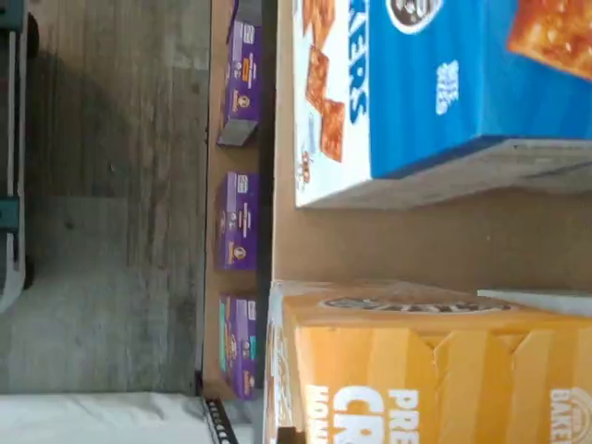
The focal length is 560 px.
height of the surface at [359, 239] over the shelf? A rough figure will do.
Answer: 0 centimetres
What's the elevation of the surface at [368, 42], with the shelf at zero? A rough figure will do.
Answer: 13 centimetres
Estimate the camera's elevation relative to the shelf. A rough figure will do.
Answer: 34 centimetres
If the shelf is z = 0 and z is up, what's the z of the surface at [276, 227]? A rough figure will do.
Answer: 0 centimetres
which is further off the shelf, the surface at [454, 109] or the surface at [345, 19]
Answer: the surface at [454, 109]
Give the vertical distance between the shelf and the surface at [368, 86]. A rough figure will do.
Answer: 13 centimetres
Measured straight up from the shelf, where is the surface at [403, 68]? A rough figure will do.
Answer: 16 centimetres
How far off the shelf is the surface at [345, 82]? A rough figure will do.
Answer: 11 centimetres
